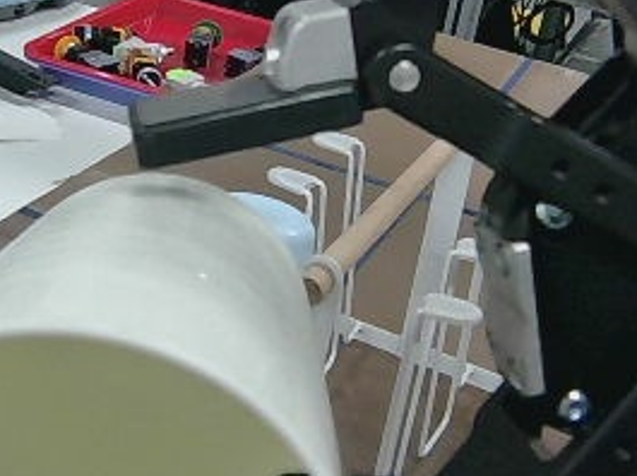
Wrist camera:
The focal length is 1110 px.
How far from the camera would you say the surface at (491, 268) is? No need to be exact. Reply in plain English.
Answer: Its depth is about 8 inches.
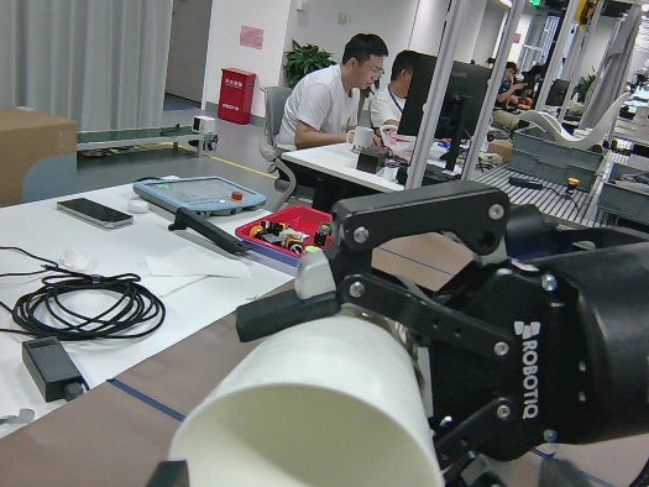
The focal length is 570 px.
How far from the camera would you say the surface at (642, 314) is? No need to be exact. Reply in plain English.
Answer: Its depth is about 8 inches.
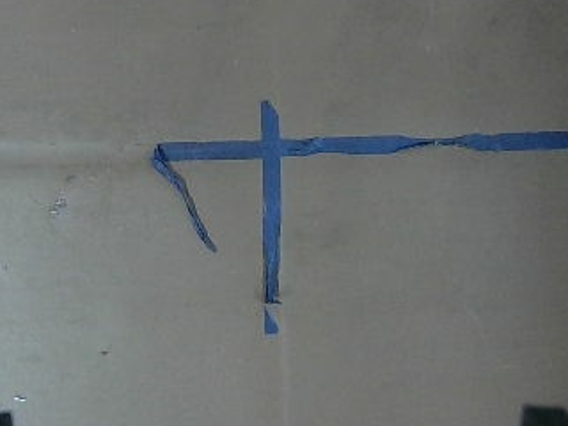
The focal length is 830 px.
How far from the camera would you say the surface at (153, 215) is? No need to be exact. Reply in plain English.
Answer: Its depth is about 18 inches.
